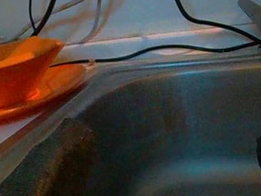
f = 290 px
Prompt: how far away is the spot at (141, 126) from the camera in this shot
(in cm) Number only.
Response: 41.9

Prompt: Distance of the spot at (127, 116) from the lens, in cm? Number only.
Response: 40.0

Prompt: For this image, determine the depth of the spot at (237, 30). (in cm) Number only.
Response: 44.0

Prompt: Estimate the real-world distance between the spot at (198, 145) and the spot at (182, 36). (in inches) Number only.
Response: 7.4

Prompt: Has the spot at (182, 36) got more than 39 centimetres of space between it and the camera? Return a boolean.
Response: true

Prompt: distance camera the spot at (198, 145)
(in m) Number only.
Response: 0.436

